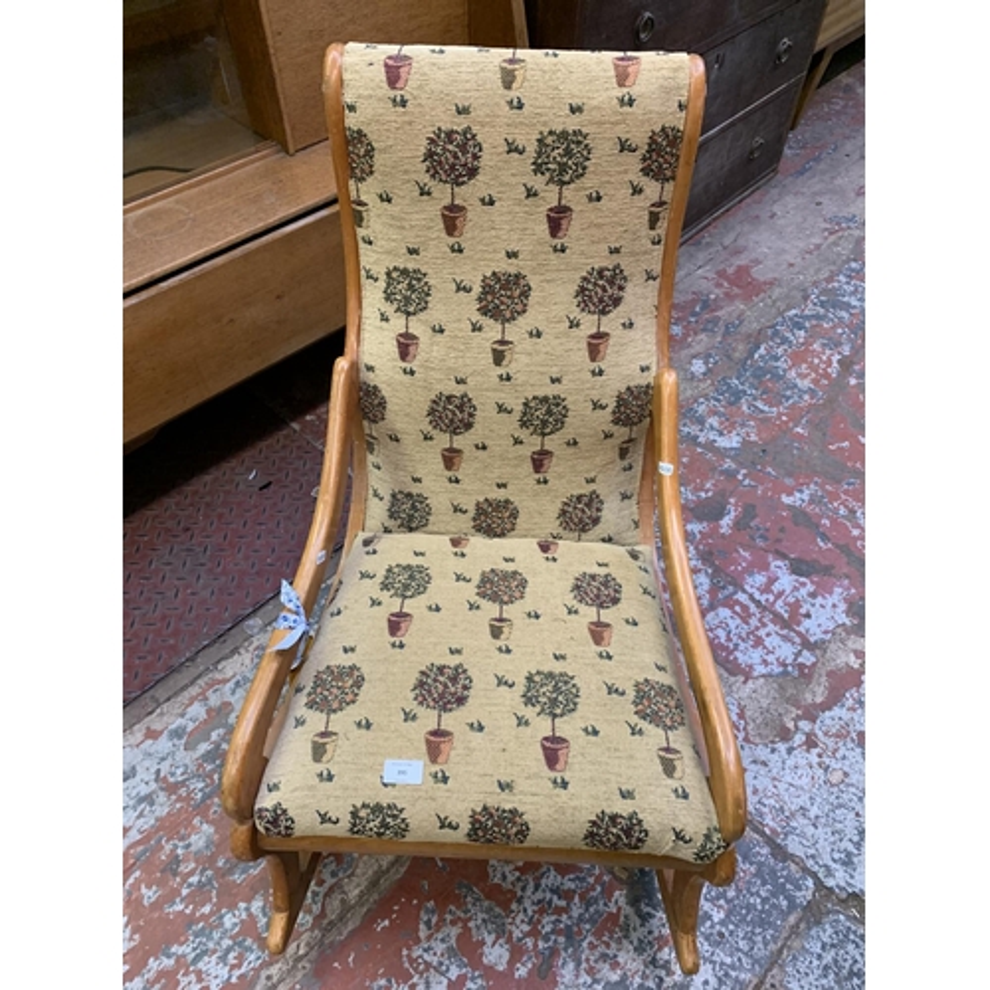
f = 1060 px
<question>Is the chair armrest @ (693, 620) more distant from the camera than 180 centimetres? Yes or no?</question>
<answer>No</answer>
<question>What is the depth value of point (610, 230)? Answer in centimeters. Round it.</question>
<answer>122 centimetres</answer>
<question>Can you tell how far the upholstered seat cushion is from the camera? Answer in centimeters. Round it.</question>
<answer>119 centimetres</answer>
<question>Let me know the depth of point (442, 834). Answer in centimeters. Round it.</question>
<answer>111 centimetres</answer>
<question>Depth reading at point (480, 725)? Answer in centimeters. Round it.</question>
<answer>117 centimetres</answer>
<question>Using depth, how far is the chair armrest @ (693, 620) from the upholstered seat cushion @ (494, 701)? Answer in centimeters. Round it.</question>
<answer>24 centimetres</answer>
